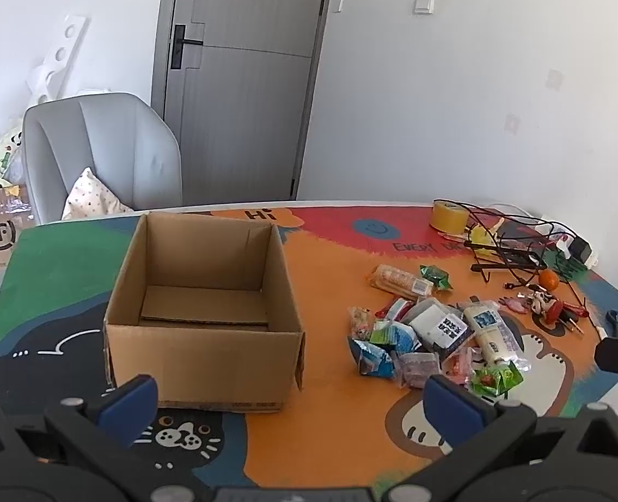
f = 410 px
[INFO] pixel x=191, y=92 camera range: 1.902 metres
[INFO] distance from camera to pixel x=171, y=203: 1.099 metres
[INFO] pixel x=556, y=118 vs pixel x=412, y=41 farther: pixel x=412, y=41
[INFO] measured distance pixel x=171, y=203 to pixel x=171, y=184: 0.055 metres
